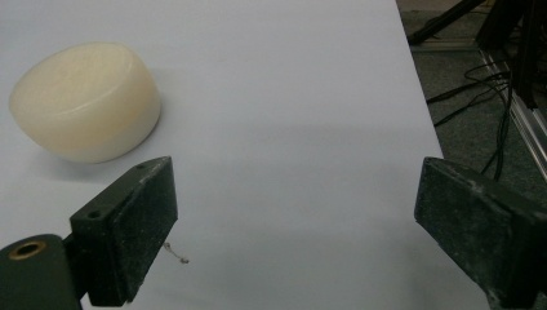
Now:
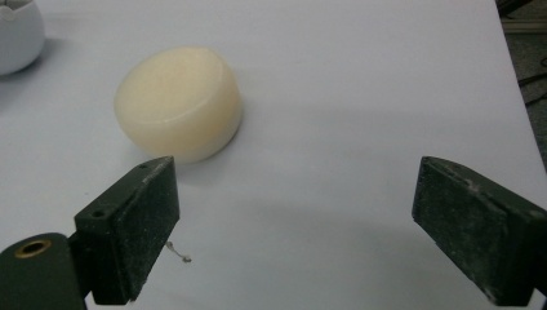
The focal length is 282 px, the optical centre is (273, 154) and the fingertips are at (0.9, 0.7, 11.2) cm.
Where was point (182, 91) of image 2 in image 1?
[88, 83]
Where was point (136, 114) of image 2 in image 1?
[35, 108]
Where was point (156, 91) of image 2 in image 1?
[59, 84]
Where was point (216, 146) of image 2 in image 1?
[131, 142]
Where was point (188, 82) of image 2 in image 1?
[95, 74]
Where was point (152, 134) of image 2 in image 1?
[54, 129]
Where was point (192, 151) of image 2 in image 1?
[103, 147]
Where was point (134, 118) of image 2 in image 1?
[33, 112]
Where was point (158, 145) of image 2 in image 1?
[62, 141]
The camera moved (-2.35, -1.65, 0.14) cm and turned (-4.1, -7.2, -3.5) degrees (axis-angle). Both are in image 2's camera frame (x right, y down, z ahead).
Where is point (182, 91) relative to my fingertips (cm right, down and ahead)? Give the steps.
Same point in image 1: (88, 83)
Lens distortion: small
With the camera's turn undone = (88, 83) rotated by (4.1, 7.2, 3.5) degrees = (137, 57)
Shift in x = 137 − 182 = -45 px
Pixels from centre = 137 − 273 = -136 px
Depth = (focal length × move right − pixels from centre × move ahead) ÷ shift = (282 × (-2.35) − (-136) × 0.14) ÷ (-45) = (-662.7 − (-19.04)) ÷ (-45) = -643.66 ÷ (-45) = 14.3 cm
Right of the camera = (x − centre x) × depth ÷ focal length = (182 − 273) × 14.3 ÷ 282 = -4.6 cm
Down from the camera = (y − centre y) × depth ÷ focal length = (91 − 154) × 14.3 ÷ 282 = -3.2 cm
From the fingertips = (right, down, depth) − fingertips = (-4.6, -3.2, 14.3) − (0.9, 0.7, 11.2) = (-5.5, -3.9, 3.1) cm
Is that point where the fingertips would close? no
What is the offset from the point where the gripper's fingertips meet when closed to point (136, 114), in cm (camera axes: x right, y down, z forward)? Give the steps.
Same point in image 1: (35, 108)
Lens distortion: small
With the camera's turn undone = (35, 108) rotated by (4.1, 7.2, 3.5) degrees = (91, 80)
Shift in x = 91 − 136 = -45 px
Pixels from centre = 91 − 273 = -182 px
Depth = (focal length × move right − pixels from centre × move ahead) ÷ shift = (282 × (-2.35) − (-182) × 0.14) ÷ (-45) = (-662.7 − (-25.48)) ÷ (-45) = -637.22 ÷ (-45) = 14.2 cm
Right of the camera = (x − centre x) × depth ÷ focal length = (136 − 273) × 14.2 ÷ 282 = -6.9 cm
Down from the camera = (y − centre y) × depth ÷ focal length = (114 − 154) × 14.2 ÷ 282 = -2.0 cm
From the fingertips = (right, down, depth) − fingertips = (-6.9, -2.0, 14.2) − (0.9, 0.7, 11.2) = (-7.8, -2.7, 3.0) cm
Is that point where the fingertips would close? no
